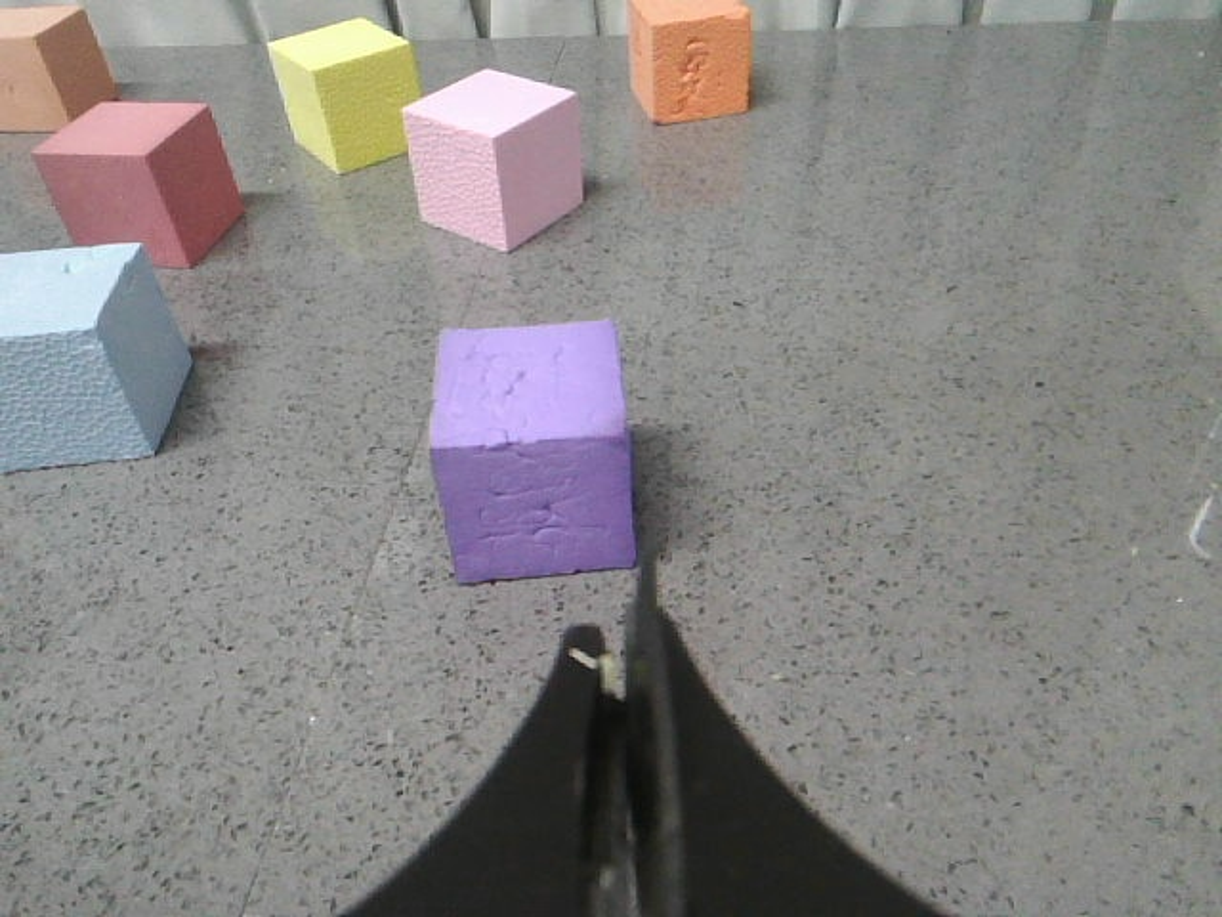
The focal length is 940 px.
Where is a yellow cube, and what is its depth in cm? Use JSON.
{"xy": [346, 75], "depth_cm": 51.4}
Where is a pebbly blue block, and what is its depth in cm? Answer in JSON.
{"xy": [96, 358], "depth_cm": 33.3}
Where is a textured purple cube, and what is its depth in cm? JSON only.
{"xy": [527, 438], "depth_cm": 26.9}
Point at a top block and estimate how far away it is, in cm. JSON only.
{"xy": [690, 46], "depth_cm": 54.2}
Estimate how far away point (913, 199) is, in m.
0.481
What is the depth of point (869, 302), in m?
0.414
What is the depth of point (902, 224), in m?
0.463
